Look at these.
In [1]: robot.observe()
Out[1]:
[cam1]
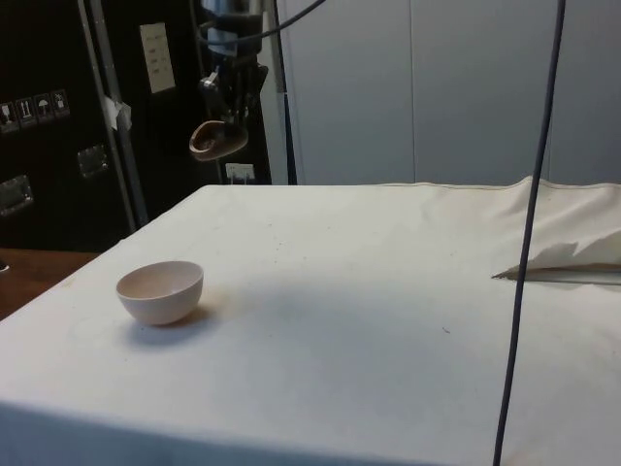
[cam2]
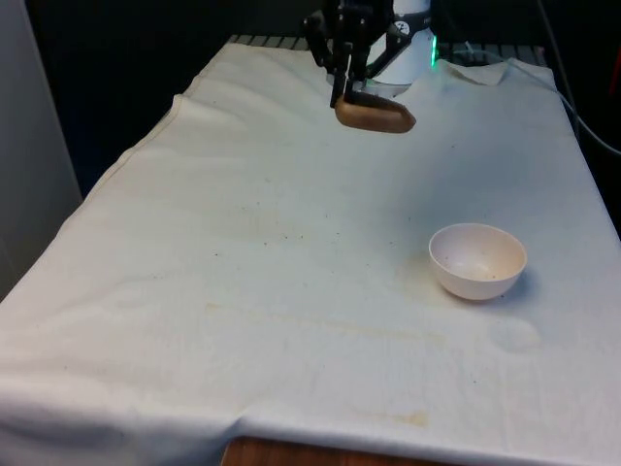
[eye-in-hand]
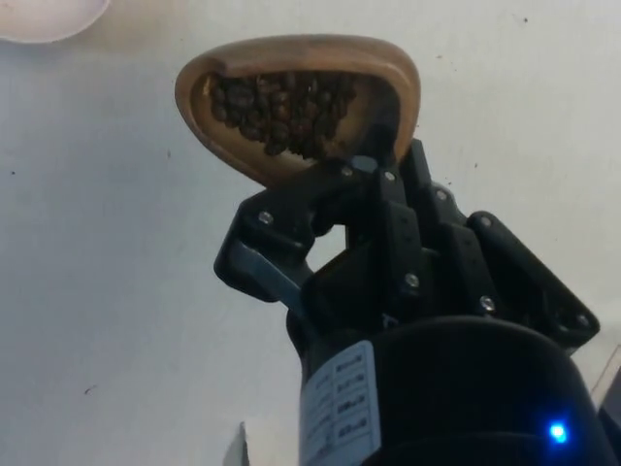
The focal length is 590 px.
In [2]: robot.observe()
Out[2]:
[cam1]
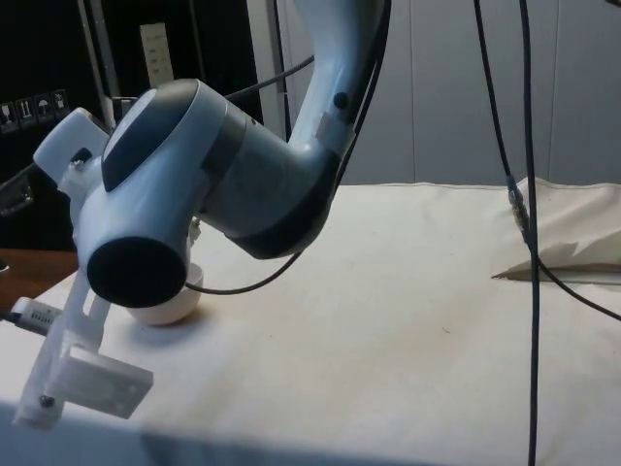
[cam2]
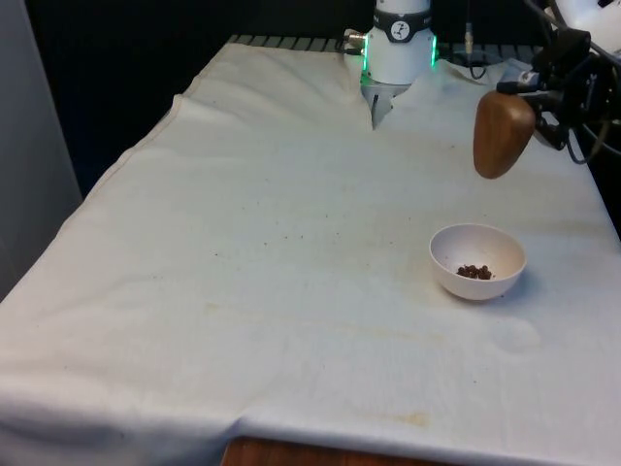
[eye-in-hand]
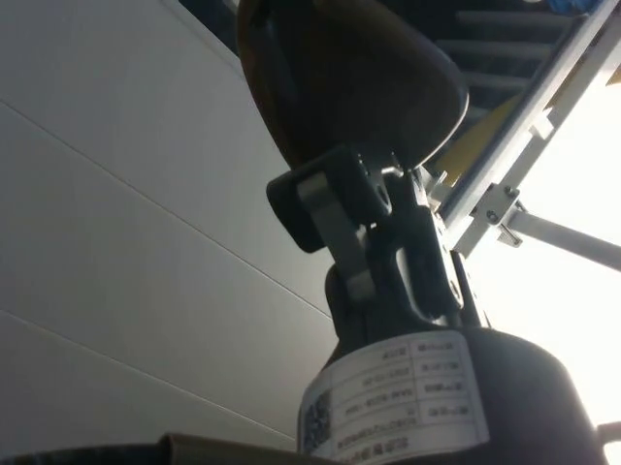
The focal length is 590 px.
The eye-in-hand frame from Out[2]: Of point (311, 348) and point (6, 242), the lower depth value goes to point (6, 242).
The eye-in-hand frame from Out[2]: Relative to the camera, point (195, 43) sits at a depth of 132.6 cm.
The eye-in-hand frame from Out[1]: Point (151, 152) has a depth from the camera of 46.3 cm.
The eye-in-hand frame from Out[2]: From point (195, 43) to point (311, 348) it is 100.4 cm.
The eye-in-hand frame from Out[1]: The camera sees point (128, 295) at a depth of 52.0 cm.
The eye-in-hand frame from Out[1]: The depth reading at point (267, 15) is 42.9 cm.
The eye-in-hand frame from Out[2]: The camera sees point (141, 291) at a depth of 155.6 cm.
